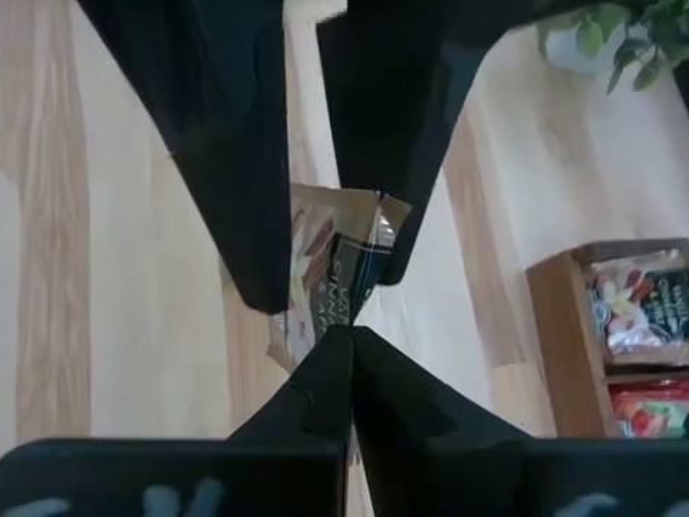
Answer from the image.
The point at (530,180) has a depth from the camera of 0.377 m.
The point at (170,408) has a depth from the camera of 0.287 m.
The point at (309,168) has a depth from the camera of 0.349 m.
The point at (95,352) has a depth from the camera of 0.287 m.
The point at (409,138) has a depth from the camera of 0.106 m.
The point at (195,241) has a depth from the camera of 0.319 m.
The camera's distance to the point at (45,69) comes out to 0.335 m.
